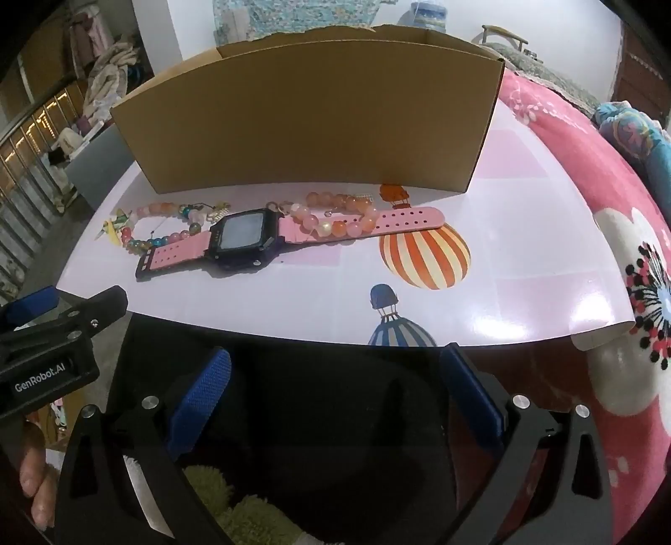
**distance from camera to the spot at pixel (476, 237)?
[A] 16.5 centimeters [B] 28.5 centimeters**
A

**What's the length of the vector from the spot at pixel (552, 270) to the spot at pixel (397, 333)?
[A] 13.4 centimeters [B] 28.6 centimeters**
A

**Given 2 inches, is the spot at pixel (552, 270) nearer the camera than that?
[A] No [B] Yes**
A

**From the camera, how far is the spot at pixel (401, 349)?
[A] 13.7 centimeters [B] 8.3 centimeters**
A

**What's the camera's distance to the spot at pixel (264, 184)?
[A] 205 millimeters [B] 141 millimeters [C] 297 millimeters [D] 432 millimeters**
A

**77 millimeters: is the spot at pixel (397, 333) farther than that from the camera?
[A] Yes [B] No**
A

